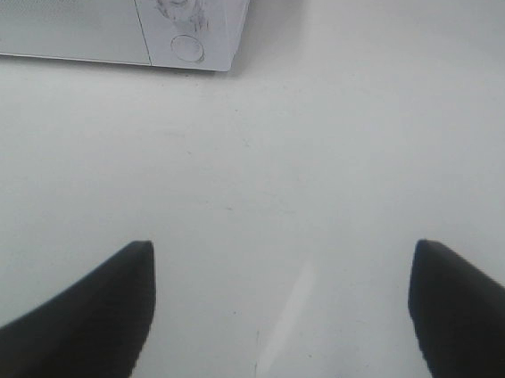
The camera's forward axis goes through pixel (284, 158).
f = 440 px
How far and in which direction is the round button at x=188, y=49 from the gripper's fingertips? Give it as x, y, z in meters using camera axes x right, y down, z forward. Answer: (-0.108, -0.151, 0.378)
